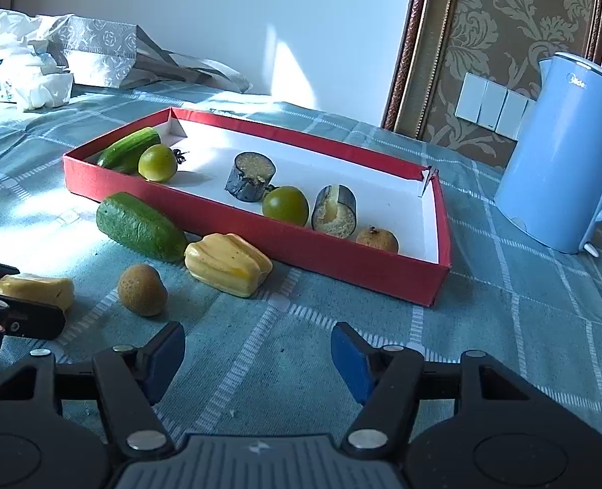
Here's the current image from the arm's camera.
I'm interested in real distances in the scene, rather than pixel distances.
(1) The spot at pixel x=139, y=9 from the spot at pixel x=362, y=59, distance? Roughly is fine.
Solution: 23 inches.
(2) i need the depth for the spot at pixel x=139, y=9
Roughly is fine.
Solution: 30 inches.
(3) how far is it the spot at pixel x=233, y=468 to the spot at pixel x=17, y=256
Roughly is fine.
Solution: 10 inches.
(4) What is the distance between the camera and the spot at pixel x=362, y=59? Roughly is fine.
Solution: 28 inches.
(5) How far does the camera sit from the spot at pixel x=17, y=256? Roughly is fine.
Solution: 8 inches.
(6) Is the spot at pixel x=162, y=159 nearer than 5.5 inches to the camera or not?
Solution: No.
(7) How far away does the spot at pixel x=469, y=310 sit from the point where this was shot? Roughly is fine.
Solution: 10 inches.
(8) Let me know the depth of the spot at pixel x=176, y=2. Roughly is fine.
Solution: 29 inches.
